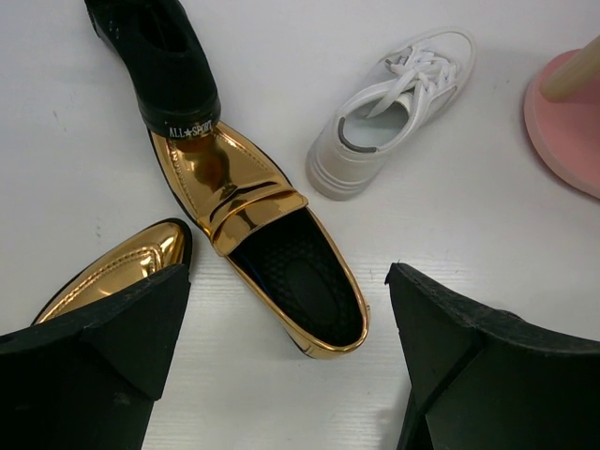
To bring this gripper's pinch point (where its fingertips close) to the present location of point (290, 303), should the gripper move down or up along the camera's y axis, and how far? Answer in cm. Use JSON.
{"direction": "down", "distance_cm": 3.9}

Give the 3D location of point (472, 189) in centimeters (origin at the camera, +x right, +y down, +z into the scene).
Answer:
(18.6, -4.4, 39.8)

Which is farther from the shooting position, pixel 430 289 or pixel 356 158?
pixel 356 158

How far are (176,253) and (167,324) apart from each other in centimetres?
18.6

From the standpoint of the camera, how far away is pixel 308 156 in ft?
1.213

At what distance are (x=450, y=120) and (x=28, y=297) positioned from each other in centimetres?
46.0

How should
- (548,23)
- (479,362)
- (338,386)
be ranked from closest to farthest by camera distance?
(479,362), (338,386), (548,23)

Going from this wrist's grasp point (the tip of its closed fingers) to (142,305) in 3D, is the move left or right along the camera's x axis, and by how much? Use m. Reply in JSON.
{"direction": "left", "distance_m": 0.041}

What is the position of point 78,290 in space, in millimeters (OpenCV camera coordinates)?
(-176, 47, 285)

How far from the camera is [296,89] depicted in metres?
0.397

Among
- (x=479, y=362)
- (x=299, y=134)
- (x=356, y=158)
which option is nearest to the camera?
(x=479, y=362)

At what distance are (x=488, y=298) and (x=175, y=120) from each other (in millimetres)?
341

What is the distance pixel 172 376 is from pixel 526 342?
320 millimetres

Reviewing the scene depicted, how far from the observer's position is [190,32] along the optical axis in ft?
0.985

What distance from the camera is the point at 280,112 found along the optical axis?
1.278 ft

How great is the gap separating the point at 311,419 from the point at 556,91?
1.381 feet

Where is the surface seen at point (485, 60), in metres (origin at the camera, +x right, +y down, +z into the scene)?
(0.219, -0.204, 0.436)

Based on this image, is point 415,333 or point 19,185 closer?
point 415,333

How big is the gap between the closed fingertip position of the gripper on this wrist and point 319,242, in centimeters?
15.5

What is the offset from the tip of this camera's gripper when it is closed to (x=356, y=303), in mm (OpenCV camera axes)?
(44, 36, 112)

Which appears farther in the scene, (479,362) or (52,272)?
(52,272)

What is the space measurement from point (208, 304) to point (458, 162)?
0.996ft

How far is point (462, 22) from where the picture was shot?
1.453 feet

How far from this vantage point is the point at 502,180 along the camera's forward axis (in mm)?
405

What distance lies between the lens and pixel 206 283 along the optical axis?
34.5 cm

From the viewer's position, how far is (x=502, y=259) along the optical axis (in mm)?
385

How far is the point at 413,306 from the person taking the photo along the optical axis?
0.117 m
